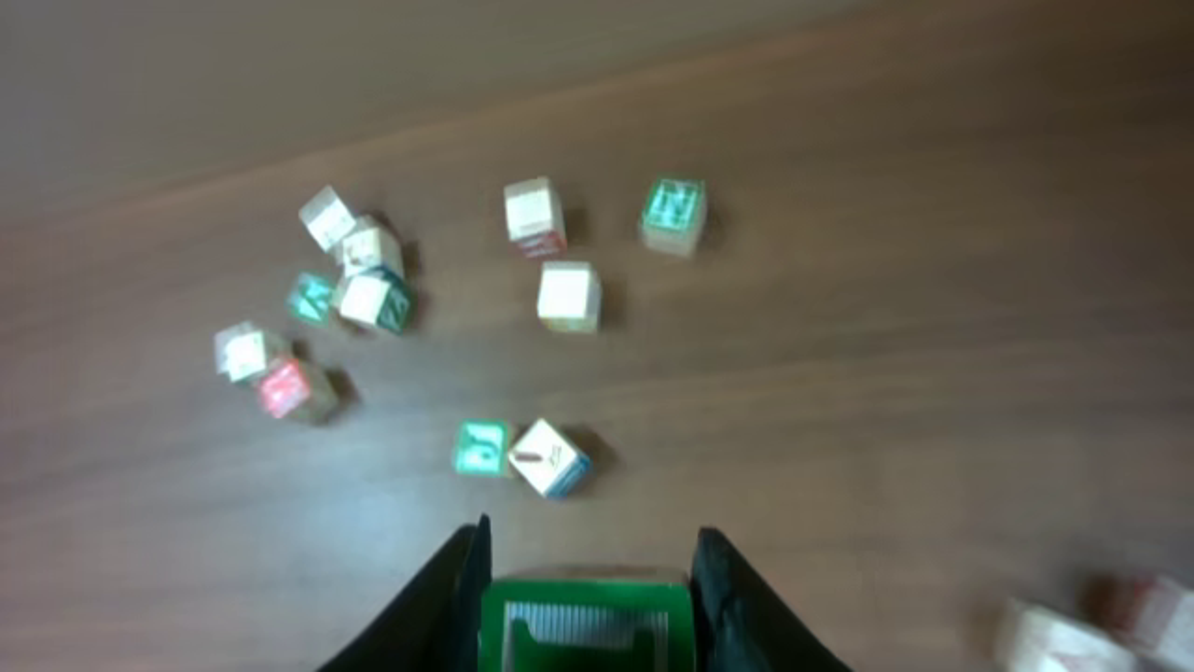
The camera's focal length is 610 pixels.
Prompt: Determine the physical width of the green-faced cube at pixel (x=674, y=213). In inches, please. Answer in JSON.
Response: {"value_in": 1.4}

